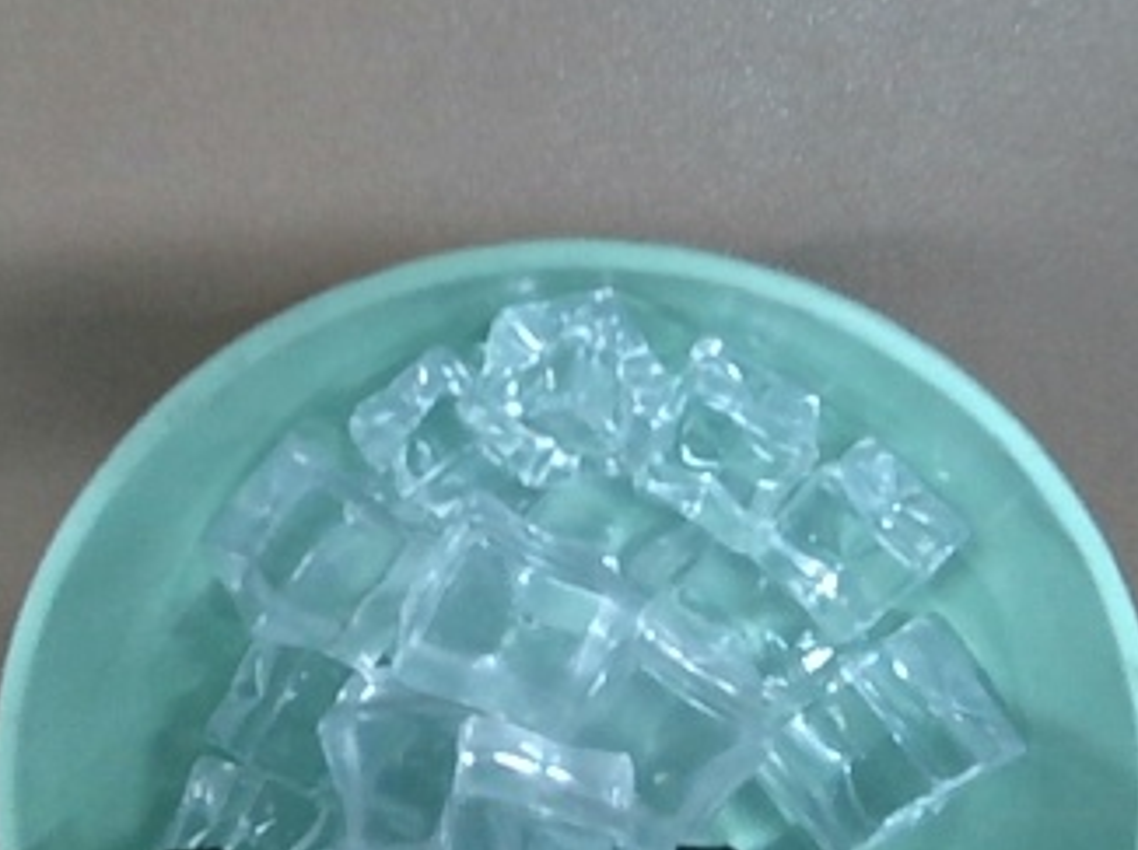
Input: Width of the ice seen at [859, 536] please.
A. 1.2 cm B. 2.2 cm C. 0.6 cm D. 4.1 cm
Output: B. 2.2 cm
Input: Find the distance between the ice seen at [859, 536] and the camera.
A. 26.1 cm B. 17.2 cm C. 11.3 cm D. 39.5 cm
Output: B. 17.2 cm
